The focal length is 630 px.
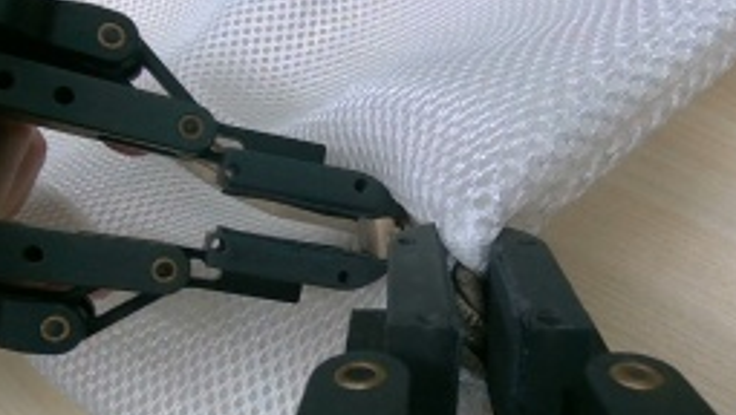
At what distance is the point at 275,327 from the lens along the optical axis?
6.53 inches

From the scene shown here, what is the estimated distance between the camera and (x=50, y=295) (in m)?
0.126

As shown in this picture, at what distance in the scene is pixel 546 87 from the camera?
12.1cm

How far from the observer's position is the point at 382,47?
0.225 m

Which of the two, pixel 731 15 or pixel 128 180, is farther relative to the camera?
pixel 128 180

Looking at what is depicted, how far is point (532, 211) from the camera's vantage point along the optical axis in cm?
11.2

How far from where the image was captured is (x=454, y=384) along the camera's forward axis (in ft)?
0.244

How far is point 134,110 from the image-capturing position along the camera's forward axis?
13.1 centimetres

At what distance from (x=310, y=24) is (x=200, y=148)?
0.371 ft

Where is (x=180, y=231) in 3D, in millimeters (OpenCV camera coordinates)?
(-60, 8, 206)

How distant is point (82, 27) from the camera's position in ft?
0.417

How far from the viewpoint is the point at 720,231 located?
0.583 ft

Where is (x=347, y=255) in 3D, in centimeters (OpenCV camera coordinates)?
(-0.4, 1.0, 12.9)

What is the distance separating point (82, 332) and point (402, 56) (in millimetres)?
139

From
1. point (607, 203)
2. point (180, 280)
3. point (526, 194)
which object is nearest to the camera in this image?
point (526, 194)

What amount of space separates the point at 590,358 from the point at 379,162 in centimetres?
7.2

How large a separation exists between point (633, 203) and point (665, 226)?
0.039 ft

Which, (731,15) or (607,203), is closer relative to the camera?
(731,15)

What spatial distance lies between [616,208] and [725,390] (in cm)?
6.1

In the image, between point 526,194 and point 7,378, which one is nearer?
point 526,194

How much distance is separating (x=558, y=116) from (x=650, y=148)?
0.101 metres

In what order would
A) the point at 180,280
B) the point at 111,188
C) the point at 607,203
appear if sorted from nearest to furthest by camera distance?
the point at 180,280 → the point at 607,203 → the point at 111,188

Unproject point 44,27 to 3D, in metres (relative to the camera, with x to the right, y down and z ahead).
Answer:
(-0.061, -0.034, 0.124)
